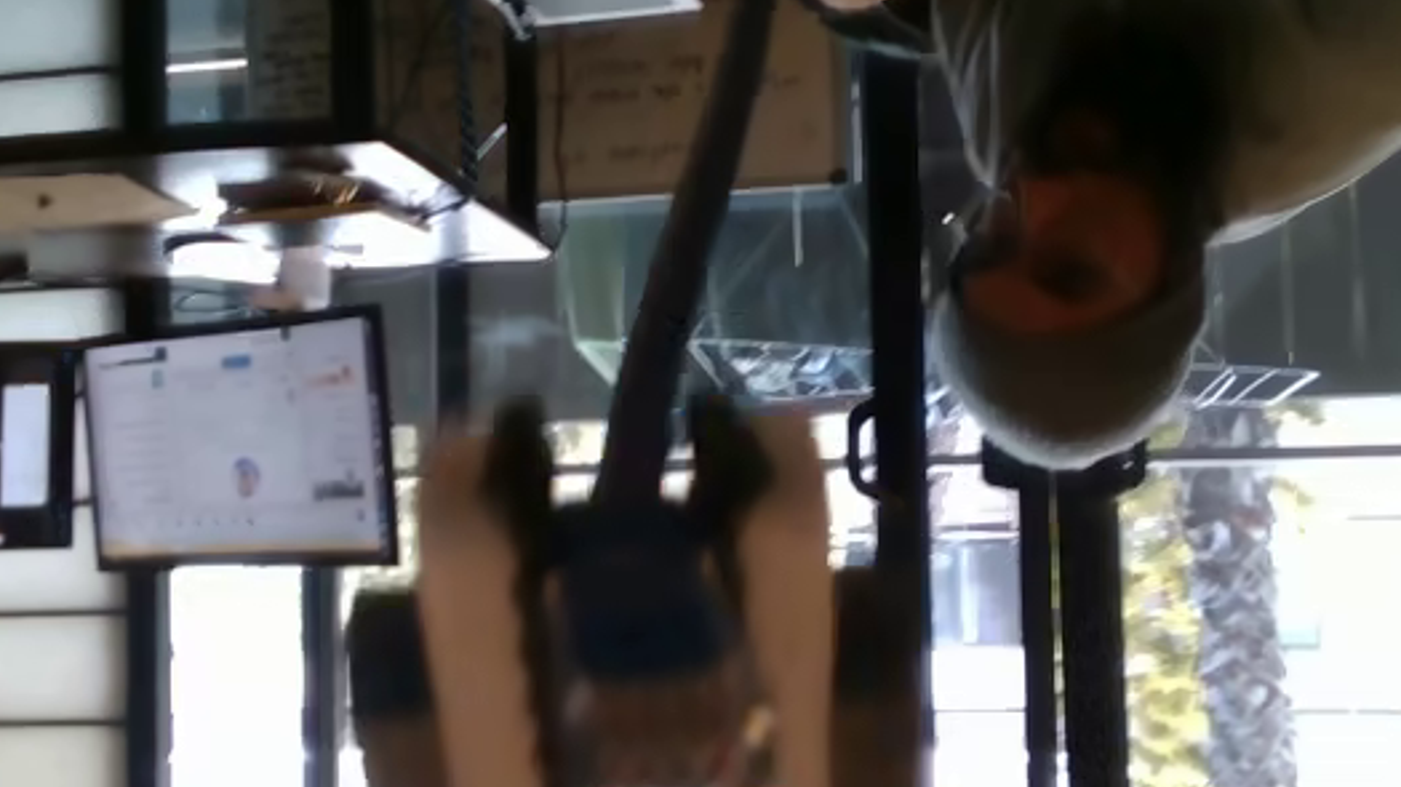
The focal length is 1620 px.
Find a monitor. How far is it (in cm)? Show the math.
Pixel: (236, 441)
Edges: (232, 323), (249, 562)
Apparent size = √((249 - 232)² + (562 - 323)²) = 240 px
Physical size ≈ 31.4 cm
Depth = focal length · physical size / apparent size = 1620 · 31.4 / 240 = 211.9 cm
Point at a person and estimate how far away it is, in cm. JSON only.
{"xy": [1186, 54], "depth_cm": 118.8}
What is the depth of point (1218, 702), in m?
3.290
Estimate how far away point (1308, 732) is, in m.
3.220
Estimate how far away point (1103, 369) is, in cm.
114.8
